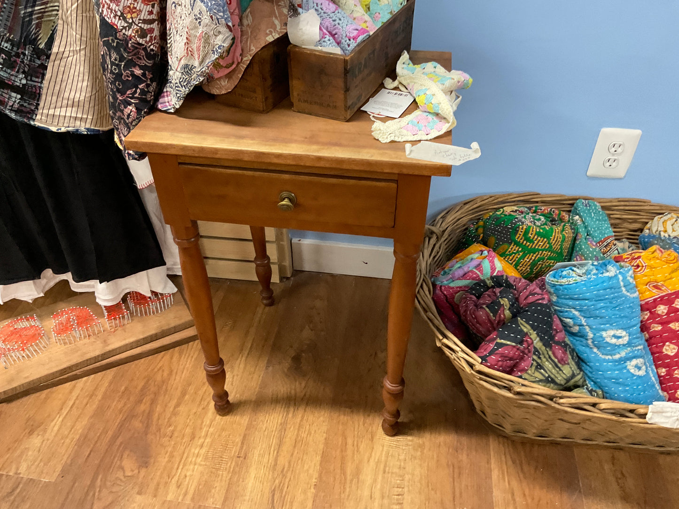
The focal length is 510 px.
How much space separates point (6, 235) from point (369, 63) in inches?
36.5

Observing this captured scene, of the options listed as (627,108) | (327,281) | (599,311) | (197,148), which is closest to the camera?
(197,148)

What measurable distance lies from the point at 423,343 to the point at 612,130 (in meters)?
0.66

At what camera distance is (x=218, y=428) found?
109 centimetres

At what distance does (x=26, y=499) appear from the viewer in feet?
3.22

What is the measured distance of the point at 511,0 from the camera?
3.32 ft

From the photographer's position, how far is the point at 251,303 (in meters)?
1.38

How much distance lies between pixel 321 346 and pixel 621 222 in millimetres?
804

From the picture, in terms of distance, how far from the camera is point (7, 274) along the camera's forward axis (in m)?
1.22

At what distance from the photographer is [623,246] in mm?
1221

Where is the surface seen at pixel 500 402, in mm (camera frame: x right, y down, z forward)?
(298, 274, 938)

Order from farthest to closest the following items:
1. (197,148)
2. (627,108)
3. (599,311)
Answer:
(627,108) > (599,311) > (197,148)

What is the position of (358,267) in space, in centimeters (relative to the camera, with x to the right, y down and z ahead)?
(5, 4, 144)

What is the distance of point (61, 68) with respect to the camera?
0.91 meters

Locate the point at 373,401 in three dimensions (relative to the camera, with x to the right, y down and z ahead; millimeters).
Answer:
(76, 332, 1141)

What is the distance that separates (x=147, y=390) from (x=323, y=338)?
433 mm

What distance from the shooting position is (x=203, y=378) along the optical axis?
1194mm

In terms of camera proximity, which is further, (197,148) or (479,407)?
(479,407)

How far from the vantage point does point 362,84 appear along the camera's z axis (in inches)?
31.1

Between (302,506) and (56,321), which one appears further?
(56,321)

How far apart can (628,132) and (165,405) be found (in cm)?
121

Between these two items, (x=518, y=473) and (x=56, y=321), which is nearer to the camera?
(x=518, y=473)

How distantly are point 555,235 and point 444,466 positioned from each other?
0.58 m
